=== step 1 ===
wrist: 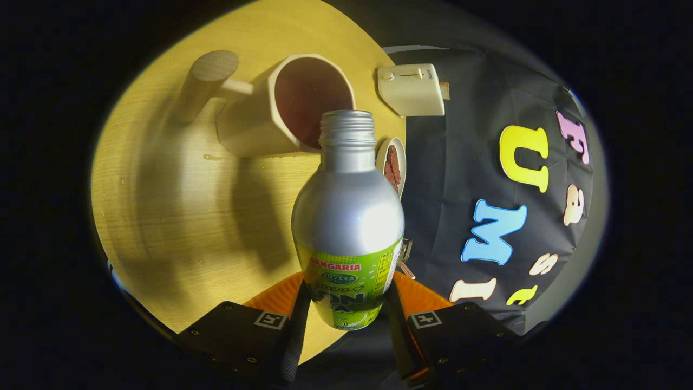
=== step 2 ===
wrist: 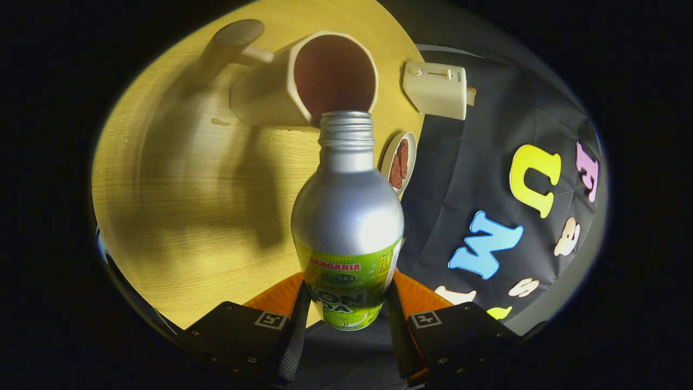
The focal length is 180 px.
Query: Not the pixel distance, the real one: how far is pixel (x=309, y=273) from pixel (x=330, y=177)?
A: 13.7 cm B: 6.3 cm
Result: B: 6.3 cm
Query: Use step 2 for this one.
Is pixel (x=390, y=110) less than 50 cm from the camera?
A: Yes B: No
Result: A: Yes
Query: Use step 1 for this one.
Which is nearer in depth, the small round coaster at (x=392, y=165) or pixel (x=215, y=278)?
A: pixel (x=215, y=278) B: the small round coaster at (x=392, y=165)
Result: A: pixel (x=215, y=278)
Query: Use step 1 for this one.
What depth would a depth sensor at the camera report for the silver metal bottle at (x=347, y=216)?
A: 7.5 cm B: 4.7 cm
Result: A: 7.5 cm
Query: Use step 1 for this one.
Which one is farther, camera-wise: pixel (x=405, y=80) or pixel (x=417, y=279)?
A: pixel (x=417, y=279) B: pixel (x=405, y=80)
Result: A: pixel (x=417, y=279)
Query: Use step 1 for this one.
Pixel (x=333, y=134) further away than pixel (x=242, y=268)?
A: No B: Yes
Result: A: No
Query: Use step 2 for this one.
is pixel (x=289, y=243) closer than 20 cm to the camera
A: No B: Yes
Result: A: No
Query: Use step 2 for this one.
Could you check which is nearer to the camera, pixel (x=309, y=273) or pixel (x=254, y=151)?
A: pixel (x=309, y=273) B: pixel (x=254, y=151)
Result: A: pixel (x=309, y=273)
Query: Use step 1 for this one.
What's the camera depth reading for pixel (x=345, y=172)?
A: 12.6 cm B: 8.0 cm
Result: B: 8.0 cm
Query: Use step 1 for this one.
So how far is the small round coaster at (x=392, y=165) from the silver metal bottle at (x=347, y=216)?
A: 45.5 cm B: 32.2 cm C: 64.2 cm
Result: A: 45.5 cm
